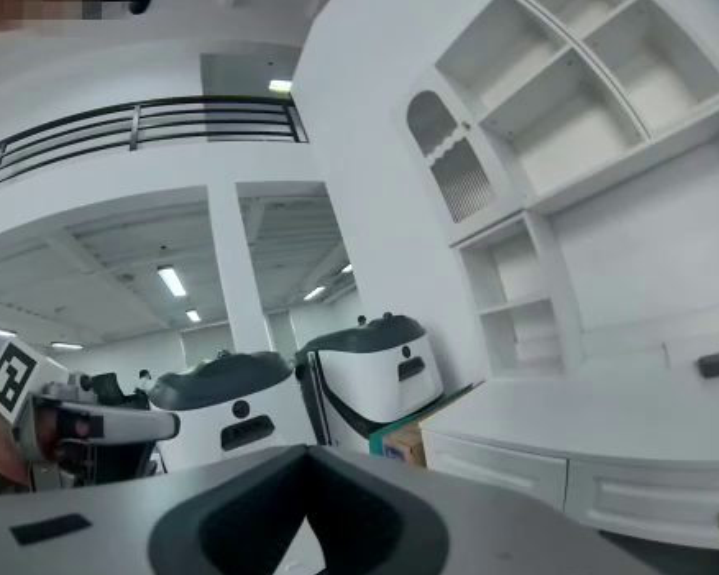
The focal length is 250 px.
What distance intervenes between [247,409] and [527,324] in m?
1.086

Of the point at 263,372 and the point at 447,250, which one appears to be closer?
the point at 263,372

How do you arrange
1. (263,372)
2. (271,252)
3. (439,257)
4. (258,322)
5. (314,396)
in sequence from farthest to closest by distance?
1. (271,252)
2. (258,322)
3. (439,257)
4. (314,396)
5. (263,372)

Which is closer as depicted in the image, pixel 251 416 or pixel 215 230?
pixel 251 416

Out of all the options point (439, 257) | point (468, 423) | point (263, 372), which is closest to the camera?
point (468, 423)

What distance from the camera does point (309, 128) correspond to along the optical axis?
2201mm

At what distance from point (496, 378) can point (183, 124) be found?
9.969 ft

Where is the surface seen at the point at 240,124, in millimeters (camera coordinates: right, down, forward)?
(-1119, -1719, 2135)

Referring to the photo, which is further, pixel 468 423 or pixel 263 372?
pixel 263 372

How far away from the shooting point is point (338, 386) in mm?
1002

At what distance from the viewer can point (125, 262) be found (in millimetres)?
2203

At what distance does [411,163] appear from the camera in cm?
132.7

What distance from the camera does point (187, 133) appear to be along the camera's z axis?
5.937ft

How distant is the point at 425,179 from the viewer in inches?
38.07

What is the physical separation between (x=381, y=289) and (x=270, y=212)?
5.943 feet

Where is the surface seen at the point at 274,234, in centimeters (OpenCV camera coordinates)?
(-115.0, -76.8, 329.1)

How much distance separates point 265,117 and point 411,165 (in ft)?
6.494

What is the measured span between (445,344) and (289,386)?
893 mm

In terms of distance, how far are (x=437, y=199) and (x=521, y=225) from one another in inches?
12.26

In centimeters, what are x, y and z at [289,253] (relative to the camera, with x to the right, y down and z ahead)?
(-117.4, -59.7, 411.5)

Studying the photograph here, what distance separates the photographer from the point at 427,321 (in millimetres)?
1410

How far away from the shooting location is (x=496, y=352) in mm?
889

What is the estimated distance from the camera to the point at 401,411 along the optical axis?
937 mm
